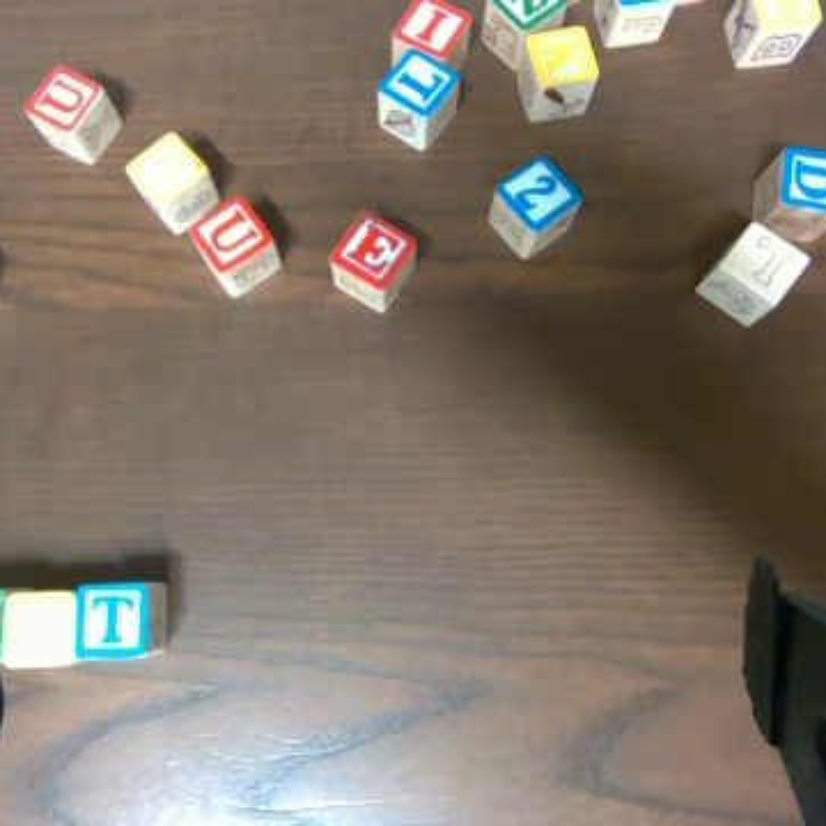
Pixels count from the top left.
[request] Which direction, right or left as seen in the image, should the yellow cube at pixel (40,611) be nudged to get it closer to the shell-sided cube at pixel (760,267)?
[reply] right
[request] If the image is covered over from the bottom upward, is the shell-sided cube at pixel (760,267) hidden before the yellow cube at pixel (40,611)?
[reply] no
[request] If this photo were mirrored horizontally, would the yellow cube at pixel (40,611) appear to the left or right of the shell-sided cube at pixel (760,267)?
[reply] right
